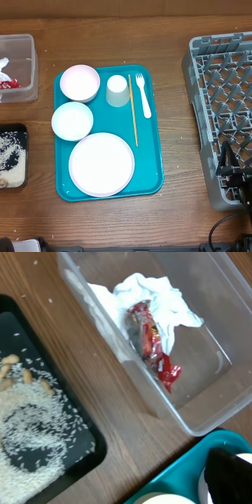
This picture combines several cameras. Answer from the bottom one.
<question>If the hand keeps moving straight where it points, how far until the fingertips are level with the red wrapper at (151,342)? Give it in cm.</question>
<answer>Roughly 25.6 centimeters ahead of the tips.</answer>
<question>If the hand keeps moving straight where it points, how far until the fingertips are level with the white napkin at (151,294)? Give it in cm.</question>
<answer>Roughly 32.3 centimeters ahead of the tips.</answer>
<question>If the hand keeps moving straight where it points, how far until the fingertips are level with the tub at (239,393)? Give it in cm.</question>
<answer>Roughly 19.4 centimeters ahead of the tips.</answer>
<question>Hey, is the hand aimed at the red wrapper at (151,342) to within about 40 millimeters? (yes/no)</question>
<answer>No</answer>
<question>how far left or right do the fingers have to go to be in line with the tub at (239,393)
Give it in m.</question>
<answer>It's 0.190 meters right.</answer>
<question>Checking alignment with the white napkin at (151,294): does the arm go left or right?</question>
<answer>For the white napkin at (151,294), it's right.</answer>
